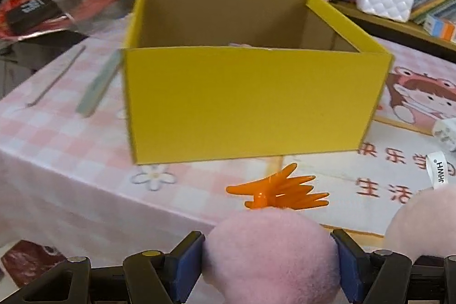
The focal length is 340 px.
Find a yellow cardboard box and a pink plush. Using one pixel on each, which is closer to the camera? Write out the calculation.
Yellow cardboard box: at (203, 95), depth ~ 27.1 cm
Pink plush: at (271, 261), depth ~ 11.4 cm
Depths: 11.4 < 27.1
Closer: pink plush
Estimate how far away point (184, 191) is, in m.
0.289
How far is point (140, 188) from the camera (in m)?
0.282
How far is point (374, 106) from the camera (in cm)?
33.3
